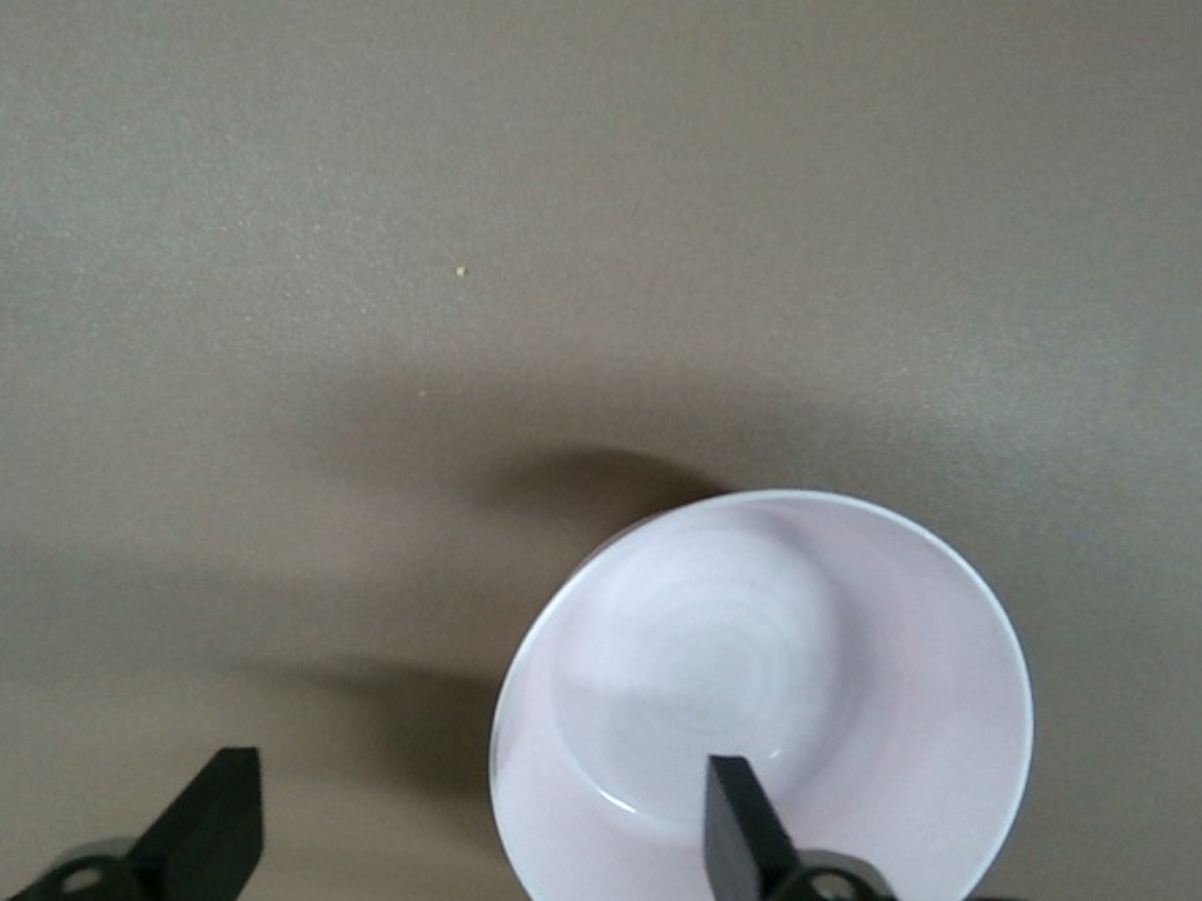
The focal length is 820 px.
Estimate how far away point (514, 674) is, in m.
0.179
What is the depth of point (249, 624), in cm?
20.9
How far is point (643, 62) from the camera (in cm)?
19.3
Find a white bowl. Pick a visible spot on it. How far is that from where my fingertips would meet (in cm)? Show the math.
Where the fingertips would meet: pixel (483, 808), depth ≈ 16.4 cm
White bowl: pixel (796, 632), depth ≈ 21.8 cm
Ahead = object depth - fingertip depth = 21.8 - 16.4 = 5.4 cm
Right of the fingertips ≈ 8.0 cm
Down from the fingertips ≈ -2.7 cm
Straight-line distance = √(ahead² + right² + down²) = √(5.4² + 8.0² + (-2.7)²) = 10.0 cm
